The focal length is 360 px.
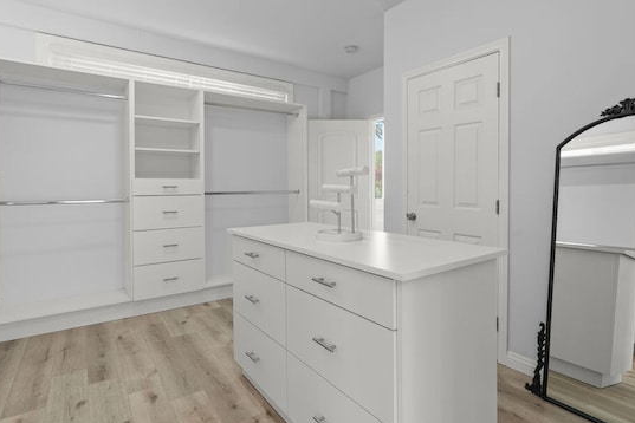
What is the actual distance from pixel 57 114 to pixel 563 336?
13.4 feet

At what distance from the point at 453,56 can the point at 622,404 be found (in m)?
2.21

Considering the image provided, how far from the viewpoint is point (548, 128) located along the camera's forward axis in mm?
2021

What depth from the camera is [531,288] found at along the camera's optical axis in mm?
2151

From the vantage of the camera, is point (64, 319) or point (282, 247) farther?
point (64, 319)

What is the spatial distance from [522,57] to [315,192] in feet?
9.13

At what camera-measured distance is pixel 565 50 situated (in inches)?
75.2

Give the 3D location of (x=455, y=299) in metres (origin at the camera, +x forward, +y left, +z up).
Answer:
(1.25, -0.48, -0.30)

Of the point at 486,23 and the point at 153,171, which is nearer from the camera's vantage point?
the point at 486,23

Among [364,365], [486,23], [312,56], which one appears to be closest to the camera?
[364,365]

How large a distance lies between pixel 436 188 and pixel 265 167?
2290 mm

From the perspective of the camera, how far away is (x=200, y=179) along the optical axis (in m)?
3.47

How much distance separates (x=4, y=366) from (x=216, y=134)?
261cm

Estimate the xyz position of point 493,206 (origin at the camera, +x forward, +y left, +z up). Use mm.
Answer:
(2325, -1154, 38)

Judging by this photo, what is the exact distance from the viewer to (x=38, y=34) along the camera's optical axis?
9.93 feet

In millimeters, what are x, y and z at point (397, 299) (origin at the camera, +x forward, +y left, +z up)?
(1099, -245, -265)

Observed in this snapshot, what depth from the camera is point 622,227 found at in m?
1.65

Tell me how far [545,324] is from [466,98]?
4.95 ft

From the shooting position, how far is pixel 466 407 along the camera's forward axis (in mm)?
1300

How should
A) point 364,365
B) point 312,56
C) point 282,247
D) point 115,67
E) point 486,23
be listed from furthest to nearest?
point 312,56, point 115,67, point 486,23, point 282,247, point 364,365

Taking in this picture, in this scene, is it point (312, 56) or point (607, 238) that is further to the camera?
point (312, 56)

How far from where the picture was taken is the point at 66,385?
2150 millimetres

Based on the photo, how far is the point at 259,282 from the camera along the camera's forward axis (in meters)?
1.89
